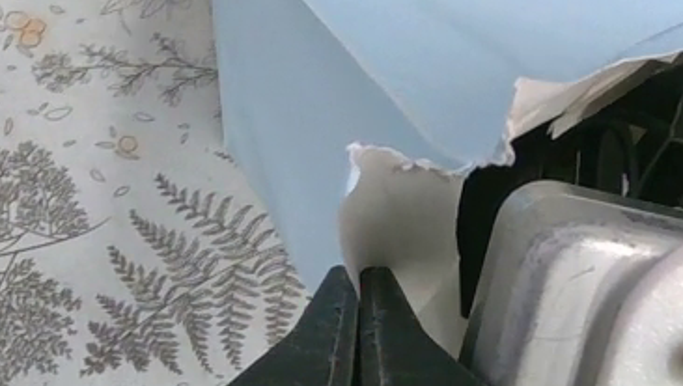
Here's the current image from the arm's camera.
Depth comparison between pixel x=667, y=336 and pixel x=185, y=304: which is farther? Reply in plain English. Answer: Pixel x=185, y=304 is the farther one.
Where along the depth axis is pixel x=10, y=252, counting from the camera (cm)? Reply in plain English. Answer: That's 33.9 centimetres.
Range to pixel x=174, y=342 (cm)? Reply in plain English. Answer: Its depth is about 35.1 centimetres.
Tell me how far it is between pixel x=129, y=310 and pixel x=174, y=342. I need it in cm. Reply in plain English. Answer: 2.3 centimetres
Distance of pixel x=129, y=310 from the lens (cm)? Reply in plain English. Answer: Roughly 34.8 centimetres.
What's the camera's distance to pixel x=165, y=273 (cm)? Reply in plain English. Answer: I'd say 35.5 centimetres.
